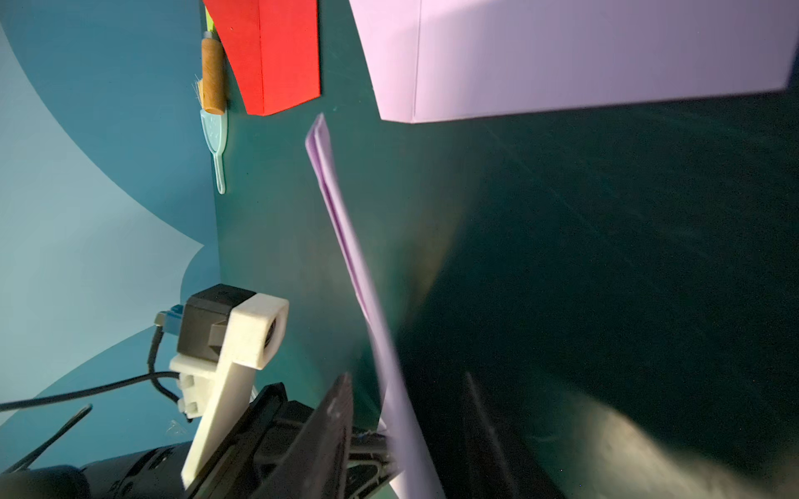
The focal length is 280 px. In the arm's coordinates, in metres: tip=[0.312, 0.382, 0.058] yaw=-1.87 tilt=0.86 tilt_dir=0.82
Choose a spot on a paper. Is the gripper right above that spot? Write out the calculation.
Paper: pixel (459, 58)
Where the gripper would land: (474, 346)
Offset right in the picture ≈ -0.009 m
Offset up in the picture ≈ 0.114 m
Picture right, in the arm's axes = (cos(yaw), sin(yaw)) = (cos(-1.87), sin(-1.87)) = (-0.295, -0.956)
Picture up, in the arm's axes = (-sin(yaw), cos(yaw)) = (0.956, -0.295)
Move = offset right * picture right + offset up * picture up = -0.009 * (-0.295, -0.956) + 0.114 * (0.956, -0.295) = (0.112, -0.025) m
Target = tip + move = (0.312, 0.382) + (0.112, -0.025) = (0.424, 0.357) m
Length of the move = sqrt(0.112^2 + (-0.025)^2) = 0.115 m
Lined up (within 0.02 m)? 0.115 >= 0.02, so no
